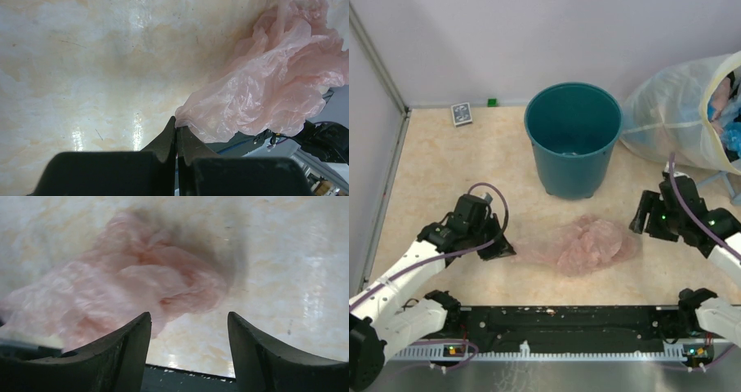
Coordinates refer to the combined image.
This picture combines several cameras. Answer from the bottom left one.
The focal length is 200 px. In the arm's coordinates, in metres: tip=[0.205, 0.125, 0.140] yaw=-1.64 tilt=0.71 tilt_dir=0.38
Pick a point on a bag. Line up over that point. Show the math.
Bag: pixel (123, 291)
Spot straight below the gripper: (216, 288)
Offset right in the picture ≈ -0.080 m
Offset up in the picture ≈ 0.005 m
Picture right, in the arm's axes = (cos(yaw), sin(yaw)) = (cos(-1.64), sin(-1.64)) = (-0.069, -0.998)
Picture up, in the arm's axes = (-sin(yaw), cos(yaw)) = (0.998, -0.069)
Move = offset right × picture right + offset up × picture up = -0.080 × (-0.069, -0.998) + 0.005 × (0.998, -0.069) = (0.011, 0.079) m
Target = tip + move = (0.205, 0.125) + (0.011, 0.079) = (0.216, 0.204) m
Length of the move = √(0.011² + 0.079²) = 0.080 m
Already lined up (within 0.02 m)? 0.080 ≥ 0.02, so no
